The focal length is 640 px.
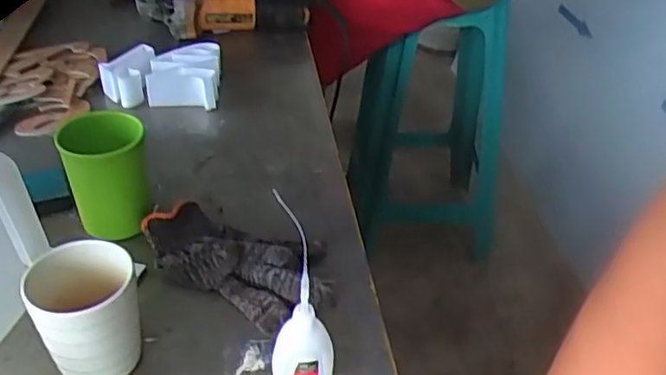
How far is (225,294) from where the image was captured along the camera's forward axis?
0.551m

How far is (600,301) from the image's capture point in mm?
341

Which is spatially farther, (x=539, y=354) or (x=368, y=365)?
(x=539, y=354)

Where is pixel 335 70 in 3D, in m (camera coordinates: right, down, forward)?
(0.004, -0.240, 1.306)

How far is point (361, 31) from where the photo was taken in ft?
4.241

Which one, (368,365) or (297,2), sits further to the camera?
(297,2)

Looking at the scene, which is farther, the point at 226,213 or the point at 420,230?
the point at 420,230

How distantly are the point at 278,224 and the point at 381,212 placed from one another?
116.2cm

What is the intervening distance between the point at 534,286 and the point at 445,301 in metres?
0.244

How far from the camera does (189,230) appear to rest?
23.47 inches

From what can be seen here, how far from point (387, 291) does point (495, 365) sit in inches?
13.12

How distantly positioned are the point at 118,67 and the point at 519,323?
116.9 centimetres

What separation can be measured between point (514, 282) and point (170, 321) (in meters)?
1.343

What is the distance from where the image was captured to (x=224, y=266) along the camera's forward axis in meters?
0.556

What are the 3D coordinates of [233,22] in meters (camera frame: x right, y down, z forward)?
(-0.164, -0.273, 1.049)

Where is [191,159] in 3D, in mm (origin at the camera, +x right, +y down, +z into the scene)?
(-164, -33, 740)

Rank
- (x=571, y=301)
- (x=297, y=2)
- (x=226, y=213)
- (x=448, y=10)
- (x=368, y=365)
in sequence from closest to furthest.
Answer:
1. (x=368, y=365)
2. (x=226, y=213)
3. (x=297, y=2)
4. (x=448, y=10)
5. (x=571, y=301)

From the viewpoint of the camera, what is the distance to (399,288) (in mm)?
1656

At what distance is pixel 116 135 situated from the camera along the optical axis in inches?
23.16

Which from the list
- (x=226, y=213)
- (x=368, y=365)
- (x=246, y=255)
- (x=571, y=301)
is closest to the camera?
(x=368, y=365)

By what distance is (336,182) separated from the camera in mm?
702

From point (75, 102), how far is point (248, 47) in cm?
29.1

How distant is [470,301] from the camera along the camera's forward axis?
5.432ft
